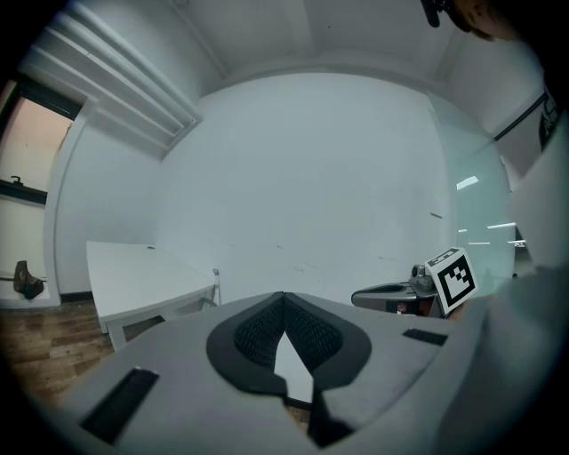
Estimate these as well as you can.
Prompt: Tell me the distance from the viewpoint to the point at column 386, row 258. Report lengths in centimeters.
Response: 53.2cm, roughly.

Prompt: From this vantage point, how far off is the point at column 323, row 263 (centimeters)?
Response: Its depth is about 60.2cm.

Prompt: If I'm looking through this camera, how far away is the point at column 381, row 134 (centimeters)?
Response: That's 58.6cm.

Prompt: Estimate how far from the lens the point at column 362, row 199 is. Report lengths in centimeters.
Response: The point at column 362, row 199 sits about 58.8cm away.

